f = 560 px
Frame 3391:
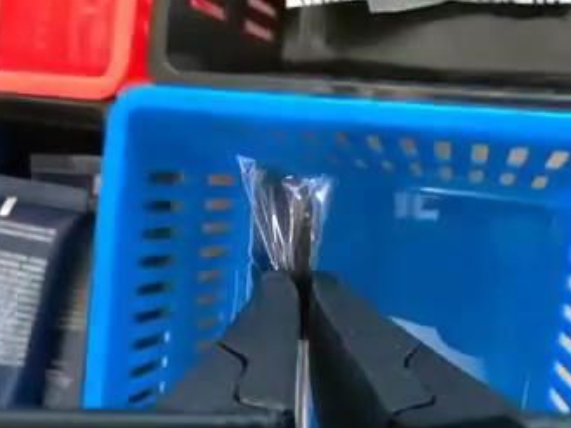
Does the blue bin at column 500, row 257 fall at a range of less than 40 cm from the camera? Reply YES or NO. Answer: YES
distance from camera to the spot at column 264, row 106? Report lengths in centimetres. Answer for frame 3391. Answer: Depth: 11.2 cm.
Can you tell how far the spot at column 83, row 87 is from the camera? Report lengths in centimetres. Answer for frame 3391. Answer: 12.5 cm or so.
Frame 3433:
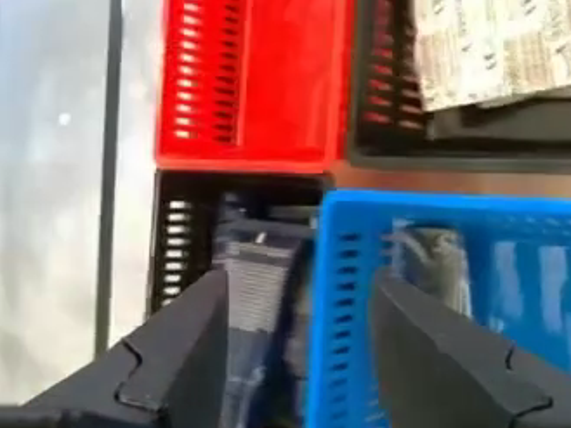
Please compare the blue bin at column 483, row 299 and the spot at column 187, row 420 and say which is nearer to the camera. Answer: Pretty sure it's the spot at column 187, row 420.
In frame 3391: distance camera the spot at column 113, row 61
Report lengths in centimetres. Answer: It's roughly 12.2 cm from the lens.
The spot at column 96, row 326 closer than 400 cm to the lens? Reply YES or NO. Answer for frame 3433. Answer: YES
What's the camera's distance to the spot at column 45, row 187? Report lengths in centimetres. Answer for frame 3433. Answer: 195.0 cm, roughly.
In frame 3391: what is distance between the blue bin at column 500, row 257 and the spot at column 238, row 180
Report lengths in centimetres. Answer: Roughly 7.3 cm in a straight line.
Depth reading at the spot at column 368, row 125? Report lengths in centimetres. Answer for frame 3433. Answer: Around 23.7 cm.
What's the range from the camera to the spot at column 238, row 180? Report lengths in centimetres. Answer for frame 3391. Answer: 16.2 cm.
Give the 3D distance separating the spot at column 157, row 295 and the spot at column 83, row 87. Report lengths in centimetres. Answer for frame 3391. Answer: Looks like 5.4 cm.
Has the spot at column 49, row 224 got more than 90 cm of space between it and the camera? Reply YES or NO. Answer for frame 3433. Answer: YES
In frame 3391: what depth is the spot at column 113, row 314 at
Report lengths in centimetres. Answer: 12.7 cm.
